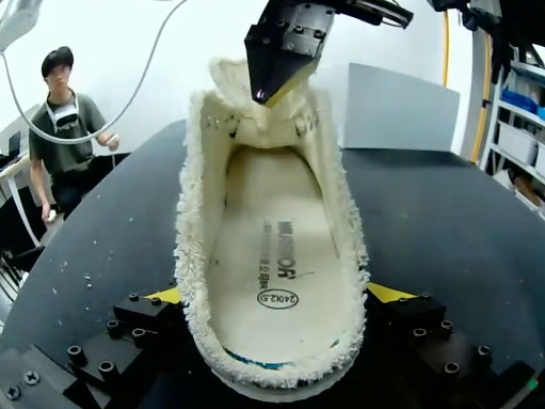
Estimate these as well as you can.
The distance between the lens and the spot at pixel (x=222, y=298) is 8.8 cm.
The estimated depth of the spot at pixel (x=394, y=234) from the camera is 16.3 cm.
From the lens, the spot at pixel (x=237, y=333) is about 7.2 cm away.
Between the spot at pixel (x=101, y=189) and the spot at pixel (x=442, y=300), the object deeper in the scene is the spot at pixel (x=101, y=189).
